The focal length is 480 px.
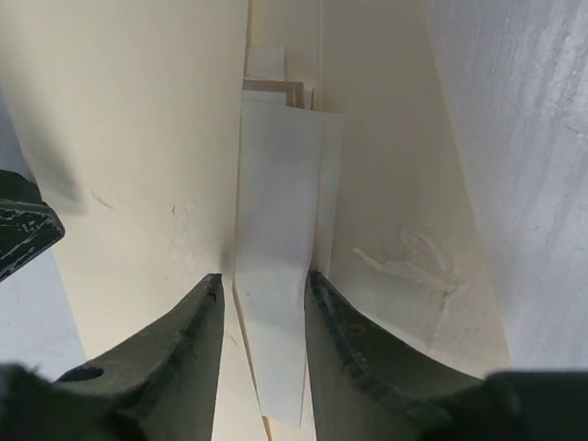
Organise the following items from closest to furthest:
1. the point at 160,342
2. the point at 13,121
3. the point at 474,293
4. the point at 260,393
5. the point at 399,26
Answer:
the point at 160,342, the point at 399,26, the point at 474,293, the point at 13,121, the point at 260,393

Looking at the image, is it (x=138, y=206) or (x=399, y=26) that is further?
(x=138, y=206)

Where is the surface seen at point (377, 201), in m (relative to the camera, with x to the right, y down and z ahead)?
(0.023, -0.005, 0.135)

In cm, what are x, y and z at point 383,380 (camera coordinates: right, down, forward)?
(1.3, 2.3, 6.8)

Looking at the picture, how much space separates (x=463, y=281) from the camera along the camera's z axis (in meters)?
0.14

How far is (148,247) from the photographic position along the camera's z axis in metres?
0.17

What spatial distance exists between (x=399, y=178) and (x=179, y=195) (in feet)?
0.23

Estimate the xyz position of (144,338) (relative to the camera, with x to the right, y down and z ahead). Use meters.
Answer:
(-0.029, 0.023, 0.089)

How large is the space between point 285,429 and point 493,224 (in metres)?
0.12

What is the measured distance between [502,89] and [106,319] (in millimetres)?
171

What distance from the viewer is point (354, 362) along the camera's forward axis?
79mm

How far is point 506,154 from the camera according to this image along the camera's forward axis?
11.9cm

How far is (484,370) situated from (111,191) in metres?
0.14

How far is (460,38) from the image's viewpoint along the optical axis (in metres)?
0.11

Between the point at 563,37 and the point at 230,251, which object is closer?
the point at 563,37

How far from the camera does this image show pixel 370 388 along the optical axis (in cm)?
6.4

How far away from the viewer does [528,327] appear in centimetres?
14.0

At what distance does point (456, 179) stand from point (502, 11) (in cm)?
4.0

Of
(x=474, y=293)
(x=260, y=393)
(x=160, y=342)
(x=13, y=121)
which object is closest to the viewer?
(x=160, y=342)

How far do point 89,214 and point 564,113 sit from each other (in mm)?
152

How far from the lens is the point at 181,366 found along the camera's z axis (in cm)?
7.9

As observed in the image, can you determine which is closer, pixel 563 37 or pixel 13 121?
pixel 563 37

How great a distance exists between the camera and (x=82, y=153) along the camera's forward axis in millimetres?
159
